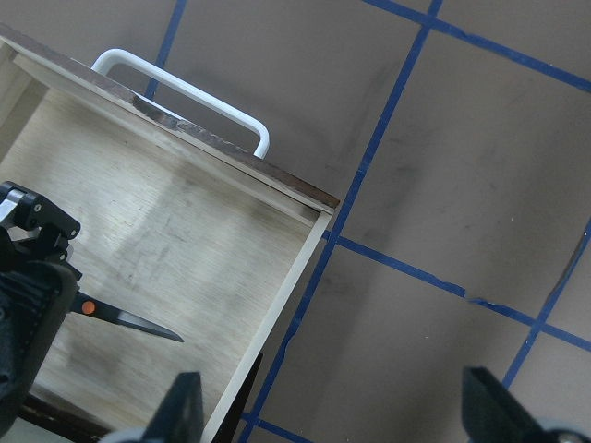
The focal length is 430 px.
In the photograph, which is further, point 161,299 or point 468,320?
point 468,320

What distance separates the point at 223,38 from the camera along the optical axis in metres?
0.448

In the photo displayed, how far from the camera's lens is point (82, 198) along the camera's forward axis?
0.390 meters

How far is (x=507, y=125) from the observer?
0.432 m

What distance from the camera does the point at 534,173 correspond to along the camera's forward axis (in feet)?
1.431

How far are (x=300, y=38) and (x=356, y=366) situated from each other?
1.188 feet

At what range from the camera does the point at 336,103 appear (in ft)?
1.462

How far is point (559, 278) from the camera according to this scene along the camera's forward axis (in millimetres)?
448

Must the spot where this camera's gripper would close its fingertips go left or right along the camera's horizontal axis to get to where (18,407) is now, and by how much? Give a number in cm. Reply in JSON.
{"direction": "left", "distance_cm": 17.3}

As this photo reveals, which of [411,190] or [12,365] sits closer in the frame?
[12,365]

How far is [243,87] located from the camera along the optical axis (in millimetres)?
453

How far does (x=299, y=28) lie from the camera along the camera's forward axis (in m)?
0.439

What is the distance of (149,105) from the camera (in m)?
0.349

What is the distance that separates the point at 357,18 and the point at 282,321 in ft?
1.093

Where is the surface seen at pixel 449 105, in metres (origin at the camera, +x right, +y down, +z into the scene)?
(0.151, -0.116, 0.435)

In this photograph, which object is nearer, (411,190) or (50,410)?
(50,410)

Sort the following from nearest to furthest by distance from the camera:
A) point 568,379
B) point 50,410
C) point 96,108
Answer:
1. point 50,410
2. point 96,108
3. point 568,379

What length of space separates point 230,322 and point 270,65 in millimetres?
264

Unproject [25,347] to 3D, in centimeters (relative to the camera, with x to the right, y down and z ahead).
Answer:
(-15.6, 7.3, 24.1)

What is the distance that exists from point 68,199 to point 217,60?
0.204m

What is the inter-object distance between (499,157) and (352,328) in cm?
23.9

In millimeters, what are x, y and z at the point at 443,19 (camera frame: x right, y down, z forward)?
(142, -199, 425)

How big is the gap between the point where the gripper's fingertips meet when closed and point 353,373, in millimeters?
348

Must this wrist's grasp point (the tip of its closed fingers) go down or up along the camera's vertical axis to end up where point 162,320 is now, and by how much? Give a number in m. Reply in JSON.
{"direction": "down", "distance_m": 0.030}

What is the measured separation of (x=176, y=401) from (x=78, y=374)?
30.7cm

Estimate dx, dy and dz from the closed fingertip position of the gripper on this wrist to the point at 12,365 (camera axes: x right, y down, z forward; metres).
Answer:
(-0.172, 0.022, 0.077)

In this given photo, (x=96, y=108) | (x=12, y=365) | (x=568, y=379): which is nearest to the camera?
(x=12, y=365)
